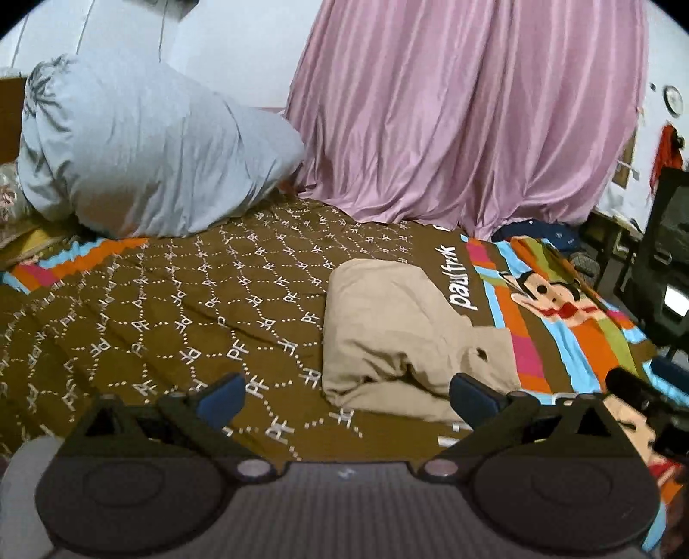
Given pixel (450, 428) and pixel (407, 140), return the one farther from the camera. Answer in JSON. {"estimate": "pixel (407, 140)"}
depth of pixel (214, 365)
Measure in meters. Answer in JSON. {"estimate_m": 0.374}
Is pixel (325, 173) nearer than 2 m to the camera or not? Answer in JSON. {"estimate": true}
